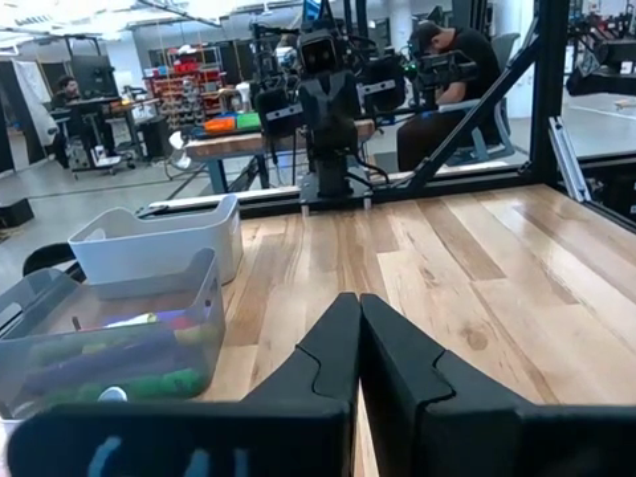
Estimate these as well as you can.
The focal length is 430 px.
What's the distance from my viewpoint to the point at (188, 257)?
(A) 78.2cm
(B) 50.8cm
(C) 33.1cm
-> (B)
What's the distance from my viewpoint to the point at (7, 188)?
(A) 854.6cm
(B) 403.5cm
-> (B)
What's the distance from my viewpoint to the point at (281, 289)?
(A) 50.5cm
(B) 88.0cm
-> (A)
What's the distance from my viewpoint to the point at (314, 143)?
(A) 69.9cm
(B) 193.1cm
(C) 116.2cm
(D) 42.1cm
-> (A)
